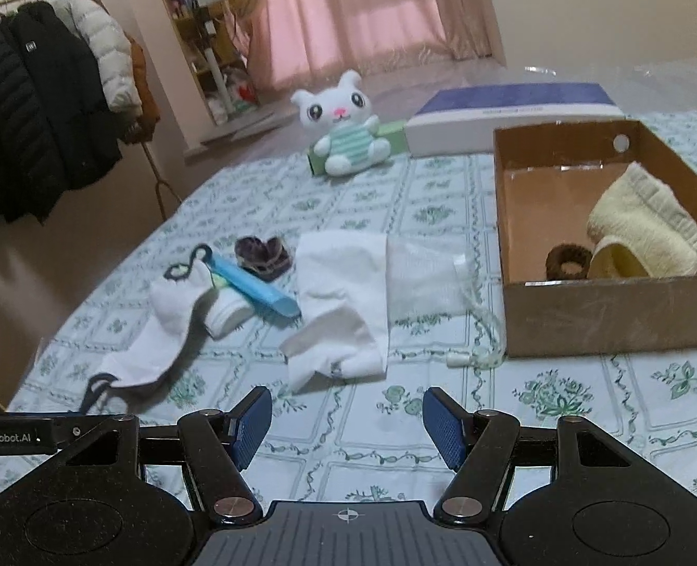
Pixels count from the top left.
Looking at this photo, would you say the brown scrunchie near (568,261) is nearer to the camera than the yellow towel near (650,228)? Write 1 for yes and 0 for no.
0
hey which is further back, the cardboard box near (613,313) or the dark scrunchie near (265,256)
For the cardboard box near (613,313) versus the dark scrunchie near (265,256), the deeper object is the dark scrunchie.
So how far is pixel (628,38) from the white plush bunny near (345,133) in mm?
Pixel (628,38) and the white plush bunny near (345,133) sit about 1232mm from each other.
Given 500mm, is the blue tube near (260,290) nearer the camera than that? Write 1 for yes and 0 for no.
1
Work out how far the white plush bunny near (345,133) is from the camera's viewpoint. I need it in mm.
From where the picture was taken, the white plush bunny near (345,133) is about 599mm away.
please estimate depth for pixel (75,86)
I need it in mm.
Relative to the camera, pixel (75,86) sits at a depth of 795mm.
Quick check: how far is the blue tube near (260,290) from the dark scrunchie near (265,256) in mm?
Going straight from the blue tube near (260,290) to the dark scrunchie near (265,256) covers 74mm.
